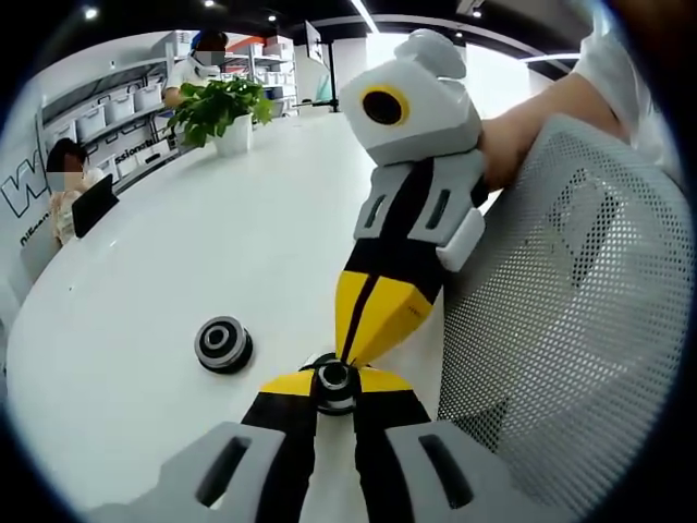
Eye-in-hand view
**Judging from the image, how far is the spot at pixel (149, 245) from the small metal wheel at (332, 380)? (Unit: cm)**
Approximately 35.3 cm.

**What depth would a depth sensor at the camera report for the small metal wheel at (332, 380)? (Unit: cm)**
Approximately 12.7 cm.

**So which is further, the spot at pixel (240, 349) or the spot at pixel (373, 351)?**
The spot at pixel (240, 349).

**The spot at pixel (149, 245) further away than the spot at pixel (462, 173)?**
Yes.

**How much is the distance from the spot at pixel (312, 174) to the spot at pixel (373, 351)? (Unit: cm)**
Approximately 37.5 cm.

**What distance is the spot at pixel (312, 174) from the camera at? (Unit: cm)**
Approximately 40.5 cm.

